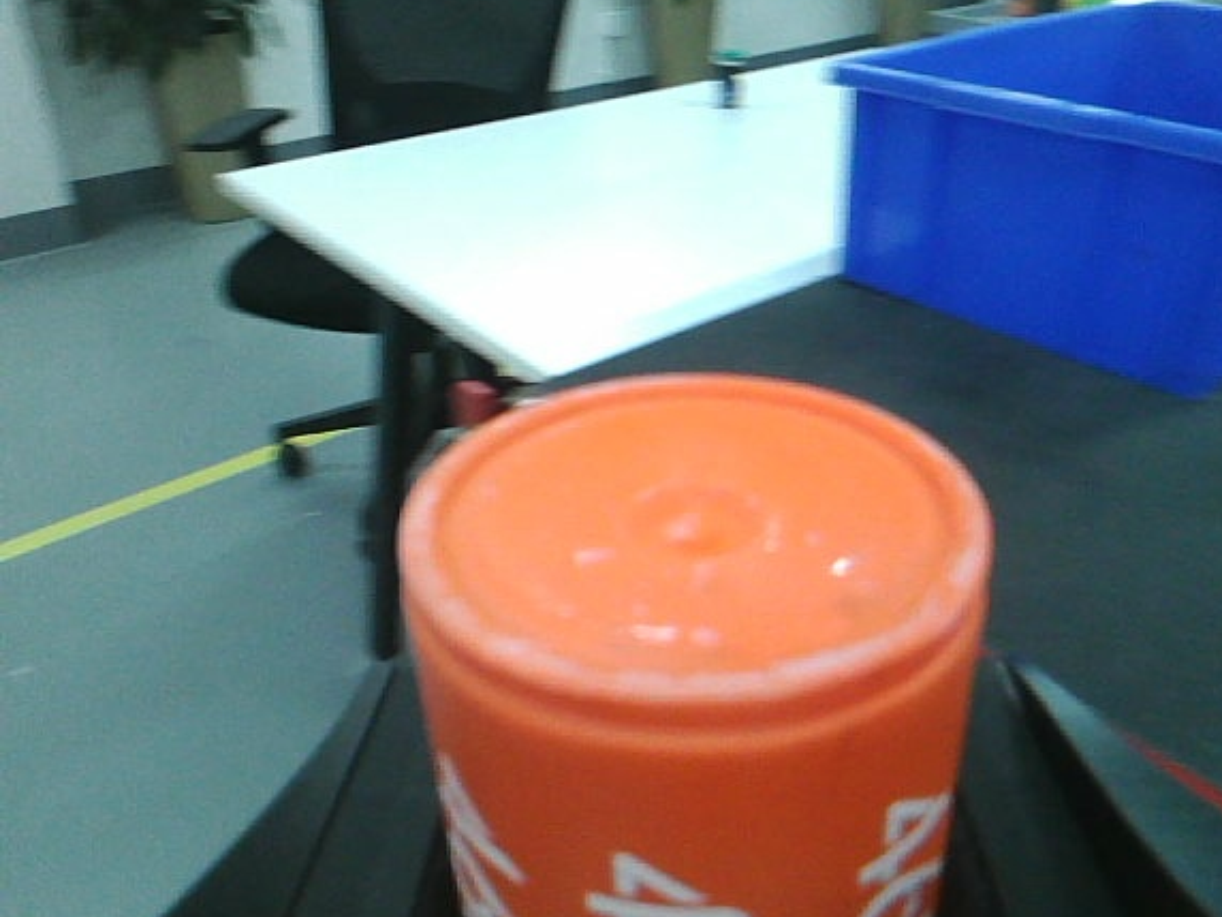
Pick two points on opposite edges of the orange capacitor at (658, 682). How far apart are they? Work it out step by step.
Actual span ≈ 4.1 cm
Edges: (417, 682), (973, 682)
Span in pixels = 973 - 417 = 556 px
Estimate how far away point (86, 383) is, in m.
2.514
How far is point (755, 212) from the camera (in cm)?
118.0
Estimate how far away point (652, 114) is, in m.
1.620
